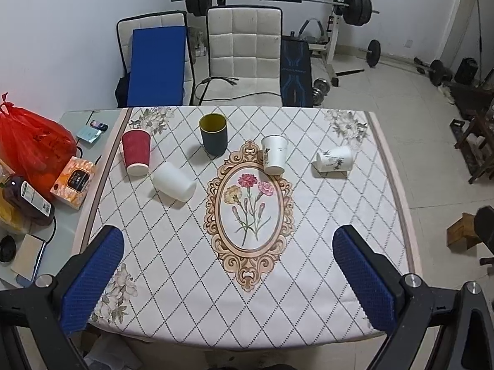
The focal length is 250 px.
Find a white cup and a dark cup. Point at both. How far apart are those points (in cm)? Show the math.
White cup: at (168, 179), depth ≈ 58.5 cm
Dark cup: at (212, 123), depth ≈ 66.4 cm
Difference in the image plane ≈ 17.1 cm
Depth difference = 66.4 - 58.5 = 7.9 cm
Total distance = √(difference in the image plane² + depth difference²) = √(17.1² + 7.9²) = 18.8 cm
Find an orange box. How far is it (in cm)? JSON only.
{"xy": [70, 188], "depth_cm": 58.7}
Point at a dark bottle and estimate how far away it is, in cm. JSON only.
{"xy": [19, 194], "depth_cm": 46.1}
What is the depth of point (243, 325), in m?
0.427
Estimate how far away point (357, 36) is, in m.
2.199
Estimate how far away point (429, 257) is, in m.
1.064
